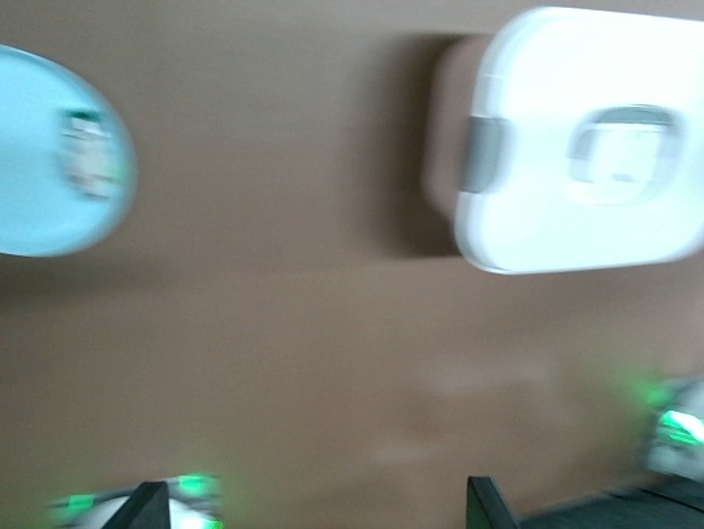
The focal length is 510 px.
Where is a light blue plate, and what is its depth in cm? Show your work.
Pixel: (5, 197)
Opposite edges: (33, 55), (33, 254)
Size in the image = 254 - 55 = 199 px
Real size: about 18.1 cm
Distance = focal length * real size / size in the image = 510 * 18.1 / 199 = 46.4 cm
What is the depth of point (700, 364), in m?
0.96
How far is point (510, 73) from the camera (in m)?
0.42
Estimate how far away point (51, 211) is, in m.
0.49
